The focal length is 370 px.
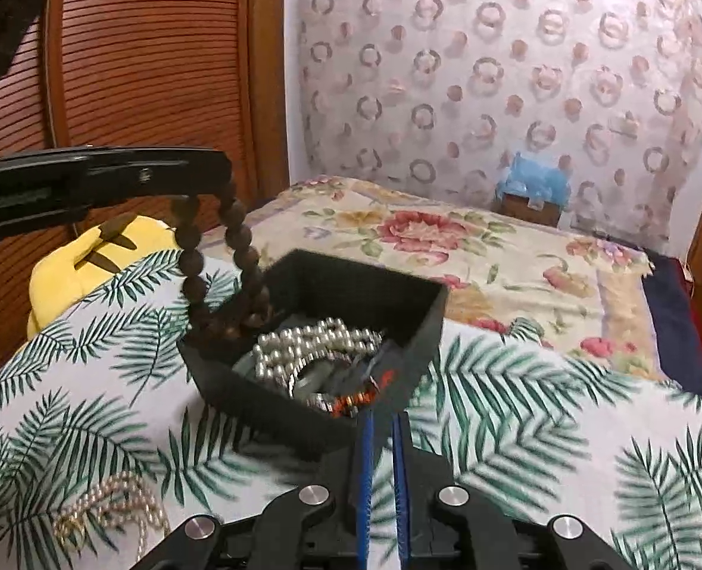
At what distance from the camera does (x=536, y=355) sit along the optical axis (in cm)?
25.1

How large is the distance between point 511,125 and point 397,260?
4.135 ft

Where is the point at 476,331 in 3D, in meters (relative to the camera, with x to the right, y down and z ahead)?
(0.100, 0.036, 0.280)

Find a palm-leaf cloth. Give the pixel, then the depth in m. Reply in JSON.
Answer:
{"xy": [534, 438], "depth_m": 0.192}

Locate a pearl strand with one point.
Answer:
(314, 343)

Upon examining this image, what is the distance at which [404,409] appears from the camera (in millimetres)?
221

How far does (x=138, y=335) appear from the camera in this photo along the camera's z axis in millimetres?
302

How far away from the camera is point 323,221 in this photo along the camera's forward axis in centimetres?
116.9

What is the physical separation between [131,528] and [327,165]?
2.300m

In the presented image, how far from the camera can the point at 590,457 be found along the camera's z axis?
172 millimetres

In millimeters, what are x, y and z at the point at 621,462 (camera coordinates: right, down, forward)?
(171, 108, 164)

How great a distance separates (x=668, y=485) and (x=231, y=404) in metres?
0.287

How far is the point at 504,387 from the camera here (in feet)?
0.757

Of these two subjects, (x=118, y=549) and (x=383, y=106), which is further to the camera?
(x=383, y=106)

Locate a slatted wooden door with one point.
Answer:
[147,52]

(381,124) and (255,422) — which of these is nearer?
(255,422)

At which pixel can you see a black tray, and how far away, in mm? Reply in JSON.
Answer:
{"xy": [433, 313], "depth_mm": 212}

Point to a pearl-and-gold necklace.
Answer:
(105, 504)

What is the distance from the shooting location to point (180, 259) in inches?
6.00

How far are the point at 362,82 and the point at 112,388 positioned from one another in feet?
6.817

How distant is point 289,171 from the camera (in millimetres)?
2391

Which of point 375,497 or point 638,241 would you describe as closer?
point 375,497
